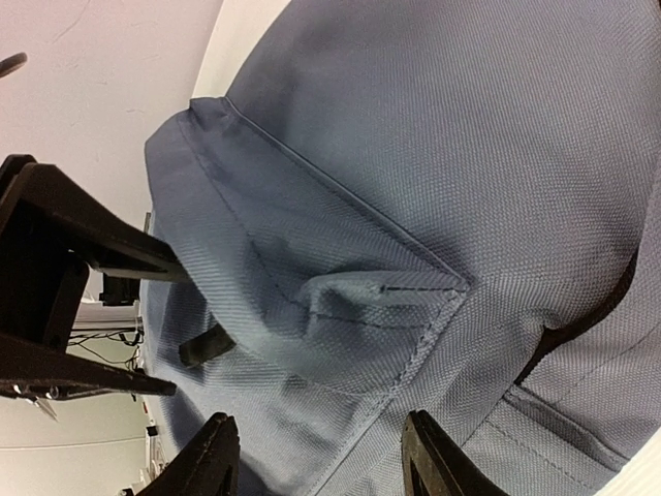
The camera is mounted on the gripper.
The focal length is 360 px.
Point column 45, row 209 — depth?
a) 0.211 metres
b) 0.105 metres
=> b)
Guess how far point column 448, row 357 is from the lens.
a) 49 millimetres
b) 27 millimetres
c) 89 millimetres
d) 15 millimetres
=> c)
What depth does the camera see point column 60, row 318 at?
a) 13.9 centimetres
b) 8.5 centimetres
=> a)
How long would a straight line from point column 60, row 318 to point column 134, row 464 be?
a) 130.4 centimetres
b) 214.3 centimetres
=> b)
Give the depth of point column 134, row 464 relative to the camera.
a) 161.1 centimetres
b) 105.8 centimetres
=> a)
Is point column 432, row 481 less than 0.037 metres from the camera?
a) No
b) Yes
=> a)
